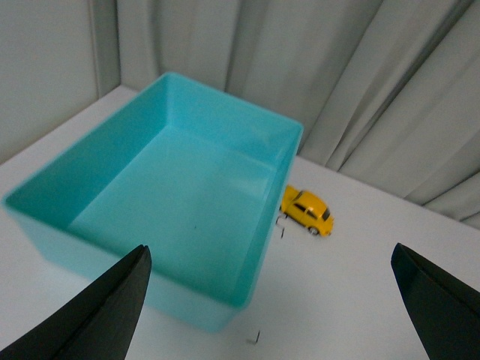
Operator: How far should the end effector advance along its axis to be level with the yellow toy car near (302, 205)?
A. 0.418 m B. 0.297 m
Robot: B.
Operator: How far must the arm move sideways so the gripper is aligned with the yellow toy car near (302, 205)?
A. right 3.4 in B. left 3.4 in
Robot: A.
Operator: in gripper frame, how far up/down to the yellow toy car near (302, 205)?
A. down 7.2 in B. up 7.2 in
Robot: A.
